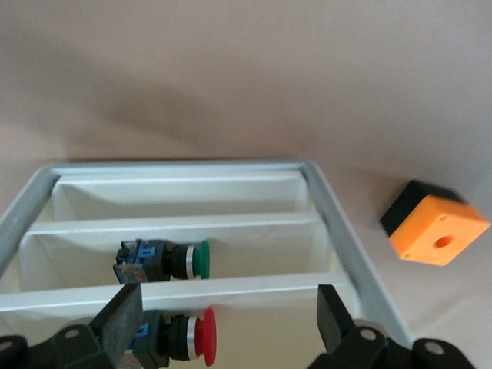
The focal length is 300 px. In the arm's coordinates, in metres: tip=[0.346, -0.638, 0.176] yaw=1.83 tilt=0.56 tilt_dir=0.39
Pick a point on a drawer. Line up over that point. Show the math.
Drawer: at (185, 231)
Where the gripper would land: (221, 140)
Gap right in the picture ~ -0.035 m
Gap up in the picture ~ -0.036 m
Picture right, in the arm's axes = (cos(yaw), sin(yaw)) = (cos(1.83), sin(1.83)) = (-0.256, 0.967)
Picture up, in the arm's axes = (-sin(yaw), cos(yaw)) = (-0.967, -0.256)
Move = gap right * picture right + gap up * picture up = -0.035 * (-0.256, 0.967) + (-0.036) * (-0.967, -0.256) = (0.044, -0.025) m
Target = tip + move = (0.346, -0.638) + (0.044, -0.025) = (0.390, -0.663) m
Length of the move = sqrt(0.044**2 + (-0.025)**2) = 0.051 m
Lined up before the move (within 0.02 m)? 0.051 >= 0.02, so no
